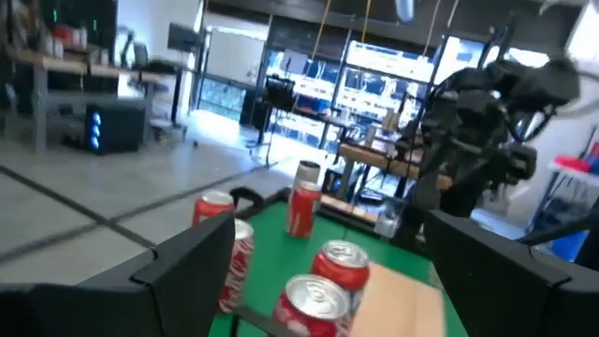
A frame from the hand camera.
Not the pixel distance, the real one: how far is the soda can at pixel (322, 286) from the spot at (357, 76)? In meters, please. No need to be exact. Leave out the unit.
Answer:
4.0
Not the pixel distance, the real one: how far is the spot at (380, 149) from the spot at (430, 44)? In meters, please. No need to be exact. Leave out the unit.
Answer:
2.4
Not the pixel distance, the real one: how far is the spot at (120, 322) from the spot at (268, 35)? In meters, please. No need to be exact. Leave out the unit.
Answer:
4.7
Not the pixel distance, the real one: how far is the spot at (33, 114) from the spot at (245, 207)? In meters, please. No need to be exact. Leave out the unit.
Answer:
3.3
farther from camera: the spot at (268, 35) than the soda can at pixel (322, 286)? Return a boolean.
Answer:
true
